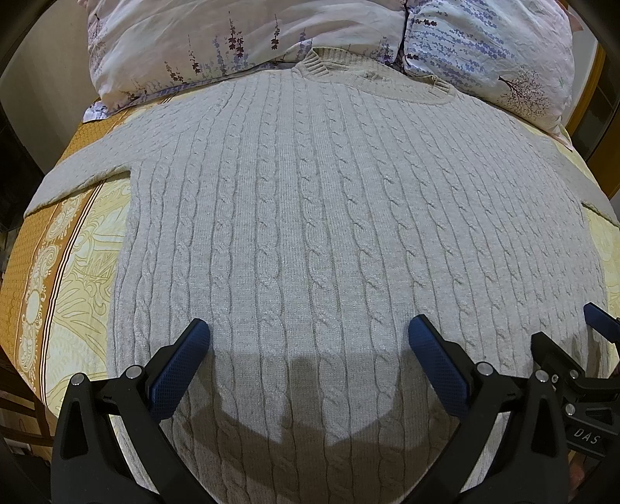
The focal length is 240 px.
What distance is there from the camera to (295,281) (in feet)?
0.39

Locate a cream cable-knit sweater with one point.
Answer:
(329, 216)

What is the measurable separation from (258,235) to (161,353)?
0.08m

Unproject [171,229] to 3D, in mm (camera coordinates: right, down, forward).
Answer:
(-85, -14, 130)

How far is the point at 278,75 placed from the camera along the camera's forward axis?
0.24 m

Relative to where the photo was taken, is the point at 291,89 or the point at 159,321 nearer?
the point at 159,321

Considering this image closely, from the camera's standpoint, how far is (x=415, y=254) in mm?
125

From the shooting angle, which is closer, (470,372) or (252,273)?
(470,372)

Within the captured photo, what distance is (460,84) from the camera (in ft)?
0.78

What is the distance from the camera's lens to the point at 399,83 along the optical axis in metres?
0.24

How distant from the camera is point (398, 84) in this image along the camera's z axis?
9.28 inches

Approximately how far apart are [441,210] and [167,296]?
0.17 m

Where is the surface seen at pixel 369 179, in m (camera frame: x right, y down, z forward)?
(0.040, -0.048, 0.150)

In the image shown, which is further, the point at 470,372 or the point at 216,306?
the point at 216,306

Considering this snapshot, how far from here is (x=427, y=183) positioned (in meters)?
0.15

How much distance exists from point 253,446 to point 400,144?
0.22 metres

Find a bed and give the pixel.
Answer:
(78, 294)

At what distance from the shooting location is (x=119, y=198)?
15.9 cm

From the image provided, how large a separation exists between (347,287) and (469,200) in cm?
11.7
